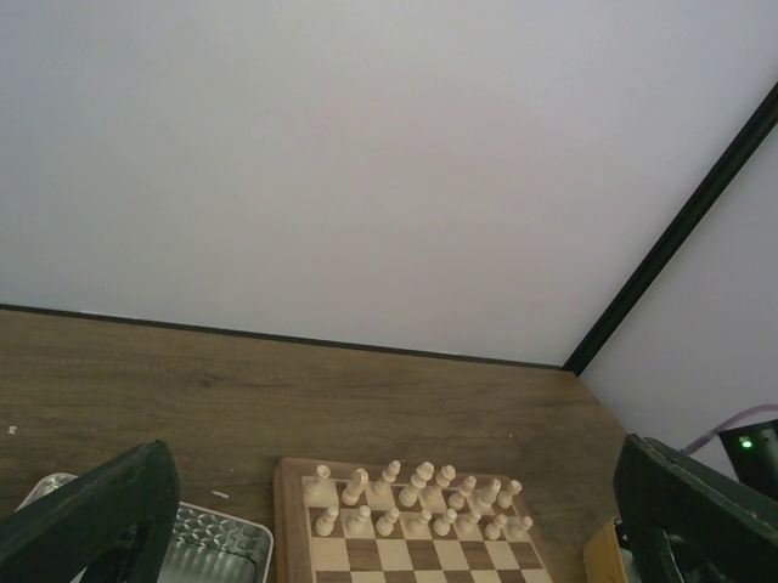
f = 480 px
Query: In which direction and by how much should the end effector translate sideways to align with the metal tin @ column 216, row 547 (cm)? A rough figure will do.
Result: Left 14 centimetres
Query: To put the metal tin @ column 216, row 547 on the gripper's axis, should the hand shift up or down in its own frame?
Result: Down
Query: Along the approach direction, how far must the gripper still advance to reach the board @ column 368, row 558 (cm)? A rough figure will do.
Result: 21 centimetres
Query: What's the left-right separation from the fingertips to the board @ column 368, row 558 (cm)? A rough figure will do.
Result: Left 2 centimetres
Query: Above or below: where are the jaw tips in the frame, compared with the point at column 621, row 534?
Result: Above
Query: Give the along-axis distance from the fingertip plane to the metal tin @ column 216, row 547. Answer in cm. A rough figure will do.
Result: 19 centimetres
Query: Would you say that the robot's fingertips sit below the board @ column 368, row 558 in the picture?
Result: No
